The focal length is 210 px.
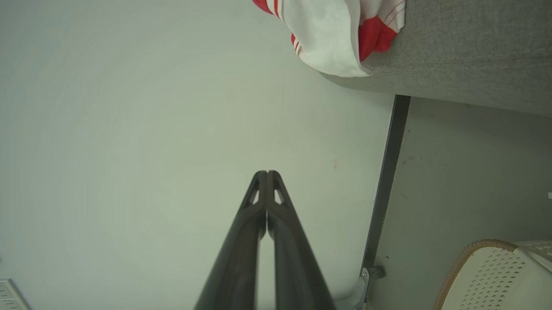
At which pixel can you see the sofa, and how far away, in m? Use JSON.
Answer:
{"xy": [453, 51], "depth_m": 0.145}

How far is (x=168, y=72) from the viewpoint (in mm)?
478

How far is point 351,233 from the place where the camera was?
778 millimetres

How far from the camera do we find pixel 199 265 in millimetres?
747

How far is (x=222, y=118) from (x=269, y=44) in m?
0.206

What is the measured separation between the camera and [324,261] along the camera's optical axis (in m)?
0.821

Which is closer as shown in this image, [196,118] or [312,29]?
[312,29]

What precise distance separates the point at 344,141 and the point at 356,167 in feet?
0.330

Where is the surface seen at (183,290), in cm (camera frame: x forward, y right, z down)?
(78.7, -35.4, 45.6)

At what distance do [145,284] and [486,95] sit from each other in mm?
985

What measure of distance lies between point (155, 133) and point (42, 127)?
0.854 ft

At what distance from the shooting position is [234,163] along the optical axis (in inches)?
23.61

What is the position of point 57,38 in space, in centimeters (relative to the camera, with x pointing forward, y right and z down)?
(41.3, -46.3, -27.9)

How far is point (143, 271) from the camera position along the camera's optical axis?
71.4 cm

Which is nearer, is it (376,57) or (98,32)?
(376,57)

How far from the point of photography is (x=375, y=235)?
79.8 centimetres

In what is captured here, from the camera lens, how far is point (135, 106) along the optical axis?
0.499 m

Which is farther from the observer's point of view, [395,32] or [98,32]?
[98,32]
